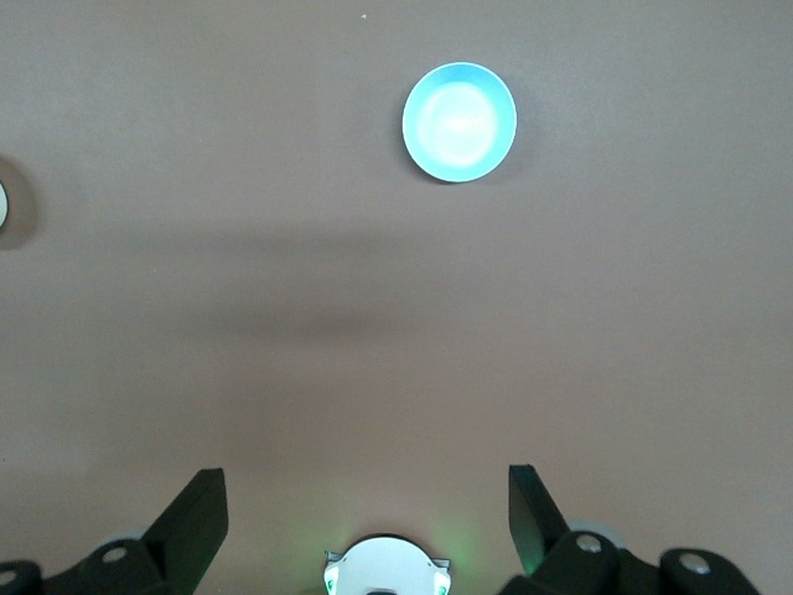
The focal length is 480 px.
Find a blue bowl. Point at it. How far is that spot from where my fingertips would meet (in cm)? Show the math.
Where the fingertips would meet: pixel (368, 474), depth ≈ 16.4 cm
Blue bowl: pixel (461, 117), depth ≈ 54.1 cm
Ahead = object depth − fingertip depth = 54.1 − 16.4 = 37.7 cm
Right of the fingertips ≈ 8.1 cm
Down from the fingertips ≈ -26.6 cm
Total distance = √(ahead² + right² + down²) = √(37.7² + 8.1² + (-26.6)²) = 46.8 cm
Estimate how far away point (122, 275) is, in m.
0.622
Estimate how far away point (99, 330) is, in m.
0.646
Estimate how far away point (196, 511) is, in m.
0.127
